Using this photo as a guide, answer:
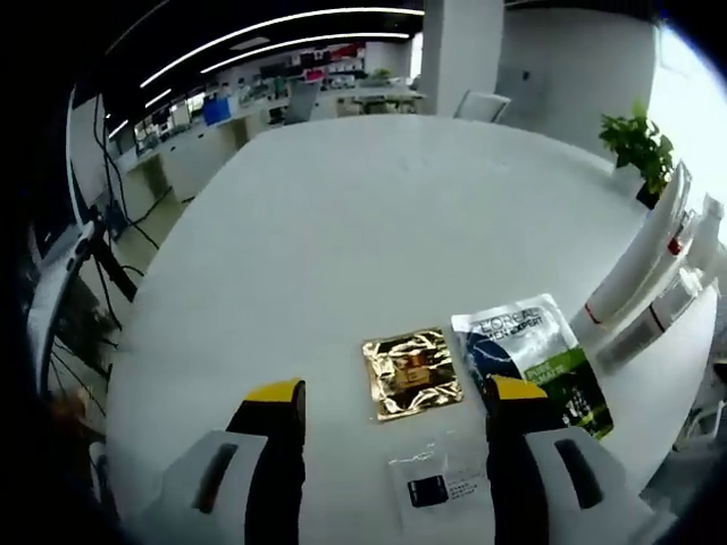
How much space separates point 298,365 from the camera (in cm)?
16.5

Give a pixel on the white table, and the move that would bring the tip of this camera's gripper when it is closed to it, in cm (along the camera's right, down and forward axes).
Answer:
(341, 227), offset (-5.1, -11.0, 15.0)

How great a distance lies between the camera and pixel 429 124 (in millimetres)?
674

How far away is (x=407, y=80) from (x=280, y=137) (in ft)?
13.83

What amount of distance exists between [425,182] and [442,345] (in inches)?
10.74

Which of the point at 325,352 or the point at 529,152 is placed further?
the point at 529,152

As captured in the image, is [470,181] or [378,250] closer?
[378,250]

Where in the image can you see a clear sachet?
(437, 486)

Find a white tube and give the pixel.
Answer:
[636,267]

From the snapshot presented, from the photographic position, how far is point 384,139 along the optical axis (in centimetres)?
52.8

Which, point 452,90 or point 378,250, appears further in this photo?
point 452,90

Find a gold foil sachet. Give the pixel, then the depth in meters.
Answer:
(412, 374), 0.163 meters

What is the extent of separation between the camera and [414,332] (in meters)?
0.19

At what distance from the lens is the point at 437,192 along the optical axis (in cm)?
33.5

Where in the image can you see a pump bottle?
(670,307)

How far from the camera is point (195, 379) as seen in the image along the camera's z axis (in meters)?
0.14

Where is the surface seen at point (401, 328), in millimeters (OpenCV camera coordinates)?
(11, 40, 188)

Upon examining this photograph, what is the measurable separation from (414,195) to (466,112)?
2.925 ft

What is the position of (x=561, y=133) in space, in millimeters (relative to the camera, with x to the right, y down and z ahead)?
(1849, -1542, 1684)

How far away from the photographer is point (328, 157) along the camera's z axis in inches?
17.28

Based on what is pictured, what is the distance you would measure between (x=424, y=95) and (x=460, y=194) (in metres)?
2.10

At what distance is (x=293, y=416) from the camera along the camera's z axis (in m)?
0.07
